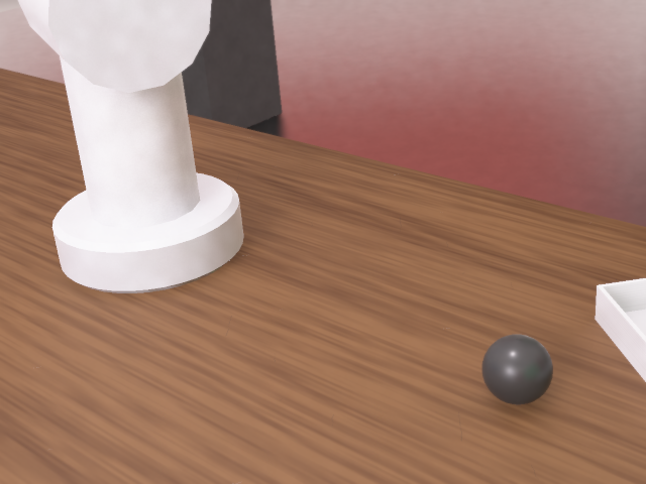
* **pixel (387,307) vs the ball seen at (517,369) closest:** The ball seen at (517,369).
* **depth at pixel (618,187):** 102.9 in.
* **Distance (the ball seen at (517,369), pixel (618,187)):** 89.3 in.
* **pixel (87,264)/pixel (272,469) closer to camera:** Pixel (272,469).
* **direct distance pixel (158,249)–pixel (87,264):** 1.9 in.
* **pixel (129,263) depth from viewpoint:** 23.7 in.
